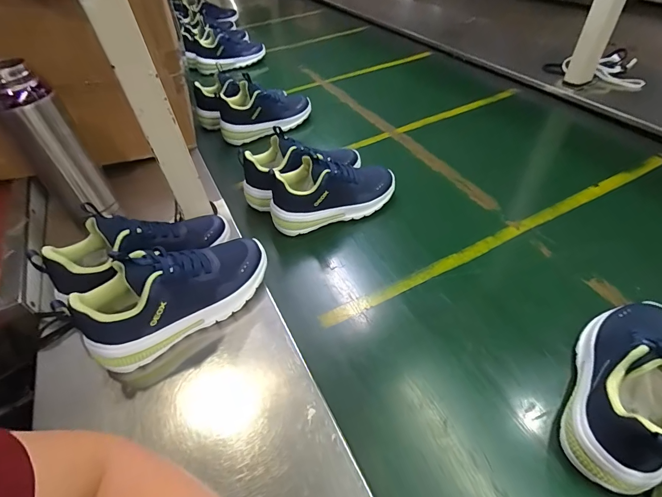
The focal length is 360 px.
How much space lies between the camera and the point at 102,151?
25.70 inches

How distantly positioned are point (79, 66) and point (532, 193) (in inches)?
39.72

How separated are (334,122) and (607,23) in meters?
0.561

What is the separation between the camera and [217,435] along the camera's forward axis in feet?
1.118

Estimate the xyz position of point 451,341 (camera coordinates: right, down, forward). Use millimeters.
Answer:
(144, 111, 421)

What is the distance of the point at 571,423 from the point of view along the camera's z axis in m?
0.327

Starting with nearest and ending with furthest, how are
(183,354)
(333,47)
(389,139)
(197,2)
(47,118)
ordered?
1. (183,354)
2. (47,118)
3. (389,139)
4. (333,47)
5. (197,2)

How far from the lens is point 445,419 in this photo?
1.162ft

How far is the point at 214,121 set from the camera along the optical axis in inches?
31.73

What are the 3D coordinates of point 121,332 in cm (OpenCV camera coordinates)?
(-21.1, 8.4, 36.1)

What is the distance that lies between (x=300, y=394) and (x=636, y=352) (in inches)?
12.03

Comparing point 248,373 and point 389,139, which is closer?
point 248,373

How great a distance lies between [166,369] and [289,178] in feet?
1.036

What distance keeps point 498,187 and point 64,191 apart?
0.989 metres

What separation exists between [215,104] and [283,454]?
2.359ft

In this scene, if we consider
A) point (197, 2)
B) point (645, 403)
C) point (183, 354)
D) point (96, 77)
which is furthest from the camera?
point (197, 2)

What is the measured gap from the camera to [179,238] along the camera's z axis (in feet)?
1.483

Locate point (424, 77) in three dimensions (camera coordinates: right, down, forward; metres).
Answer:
(0.271, -0.491, 1.024)

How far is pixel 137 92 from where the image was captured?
40.4 cm

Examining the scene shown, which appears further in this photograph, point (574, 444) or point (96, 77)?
point (96, 77)

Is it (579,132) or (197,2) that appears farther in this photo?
(197,2)

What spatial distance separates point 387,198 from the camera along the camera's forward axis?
584mm

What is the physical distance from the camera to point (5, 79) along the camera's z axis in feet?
1.420
